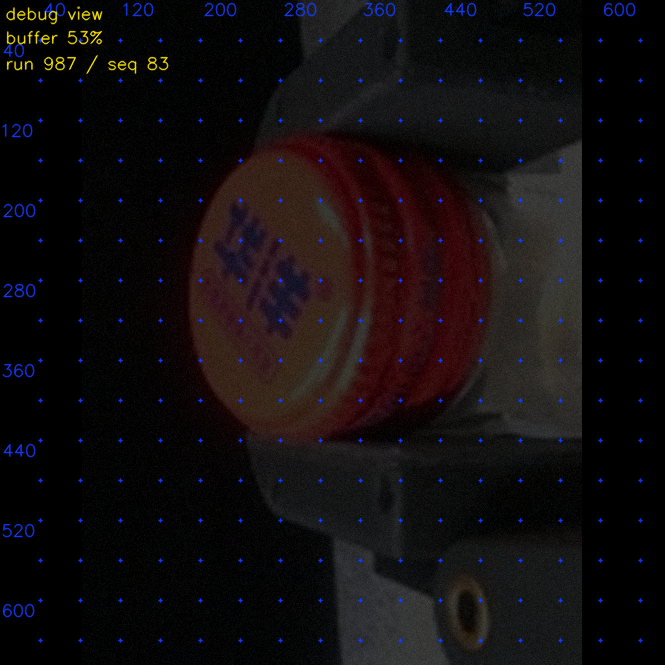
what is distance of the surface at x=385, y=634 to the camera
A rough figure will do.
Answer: Approx. 1.3 m.
